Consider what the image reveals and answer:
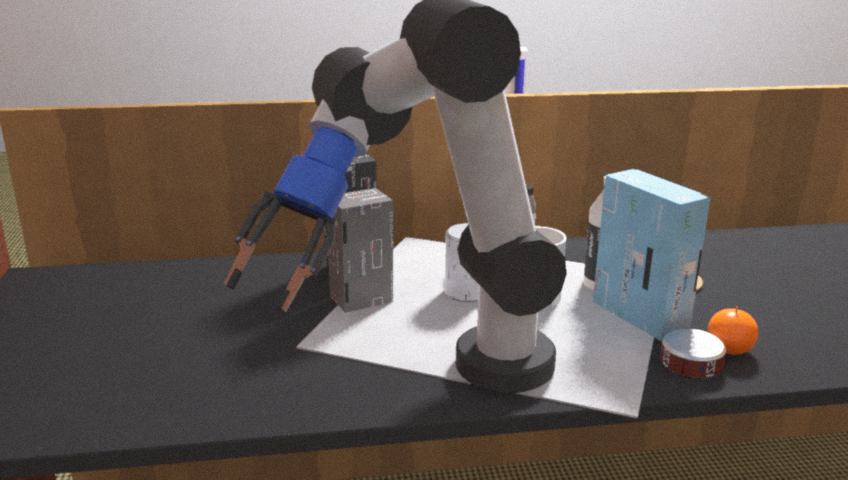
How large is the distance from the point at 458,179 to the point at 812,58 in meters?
3.958

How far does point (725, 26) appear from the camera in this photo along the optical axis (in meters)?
4.190

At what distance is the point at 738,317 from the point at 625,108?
62.5 centimetres

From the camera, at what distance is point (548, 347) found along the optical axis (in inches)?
43.44

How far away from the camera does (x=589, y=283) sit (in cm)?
134.9

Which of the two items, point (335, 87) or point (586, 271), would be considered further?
point (586, 271)

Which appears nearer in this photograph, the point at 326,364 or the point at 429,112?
the point at 326,364

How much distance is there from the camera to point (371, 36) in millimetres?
4122

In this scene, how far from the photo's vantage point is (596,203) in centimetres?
130.9

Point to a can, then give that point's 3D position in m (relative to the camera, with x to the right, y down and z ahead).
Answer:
[692,353], at (0.365, 0.154, 1.097)

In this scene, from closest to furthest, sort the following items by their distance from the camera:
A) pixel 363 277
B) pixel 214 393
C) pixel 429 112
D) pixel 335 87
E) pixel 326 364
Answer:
pixel 335 87
pixel 214 393
pixel 326 364
pixel 363 277
pixel 429 112

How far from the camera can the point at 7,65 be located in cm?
409.0

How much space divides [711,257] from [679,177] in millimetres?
291

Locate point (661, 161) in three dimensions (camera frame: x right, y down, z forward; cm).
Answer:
(49.9, -16.5, 169.6)

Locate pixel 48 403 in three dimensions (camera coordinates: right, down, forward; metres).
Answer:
(-0.483, 0.210, 1.039)

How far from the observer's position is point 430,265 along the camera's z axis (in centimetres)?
143.0

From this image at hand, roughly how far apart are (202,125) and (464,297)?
2.021 ft

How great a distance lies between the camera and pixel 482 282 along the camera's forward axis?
40.47 inches
